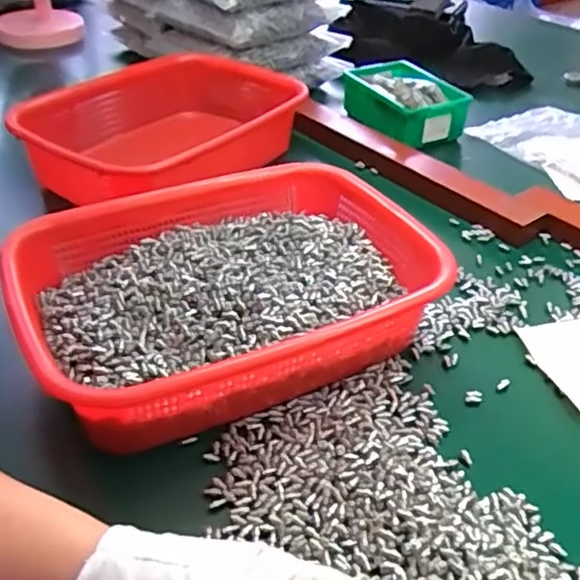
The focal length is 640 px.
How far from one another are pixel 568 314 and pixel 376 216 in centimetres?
17.2

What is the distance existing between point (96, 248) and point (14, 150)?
3.022ft

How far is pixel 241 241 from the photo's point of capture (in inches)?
20.15

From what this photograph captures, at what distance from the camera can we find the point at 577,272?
56.1 centimetres

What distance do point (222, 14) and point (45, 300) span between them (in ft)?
1.51

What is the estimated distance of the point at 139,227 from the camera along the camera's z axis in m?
0.52

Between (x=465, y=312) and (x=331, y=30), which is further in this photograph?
(x=331, y=30)

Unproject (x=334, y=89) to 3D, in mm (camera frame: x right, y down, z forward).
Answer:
(62, -282, 894)

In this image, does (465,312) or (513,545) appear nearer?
(513,545)

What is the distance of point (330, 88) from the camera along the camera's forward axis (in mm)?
891

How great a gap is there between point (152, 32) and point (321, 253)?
0.55 meters

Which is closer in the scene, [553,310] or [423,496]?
[423,496]

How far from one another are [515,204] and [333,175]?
210 mm

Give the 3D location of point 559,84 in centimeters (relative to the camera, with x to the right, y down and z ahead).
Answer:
(39.9, -30.4, 93.9)

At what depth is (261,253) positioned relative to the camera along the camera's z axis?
0.51 meters

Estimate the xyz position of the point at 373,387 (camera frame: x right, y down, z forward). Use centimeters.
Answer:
(5.7, 6.7, 43.8)

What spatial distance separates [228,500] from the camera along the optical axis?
0.37m

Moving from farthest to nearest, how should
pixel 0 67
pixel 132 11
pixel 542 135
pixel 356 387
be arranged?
pixel 0 67 > pixel 132 11 > pixel 542 135 > pixel 356 387

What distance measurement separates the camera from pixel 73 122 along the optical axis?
2.298 ft

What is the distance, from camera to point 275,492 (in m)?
0.37

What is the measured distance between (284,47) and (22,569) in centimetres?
71.4

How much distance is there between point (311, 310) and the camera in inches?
17.39

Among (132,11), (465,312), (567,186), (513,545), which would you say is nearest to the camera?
(513,545)
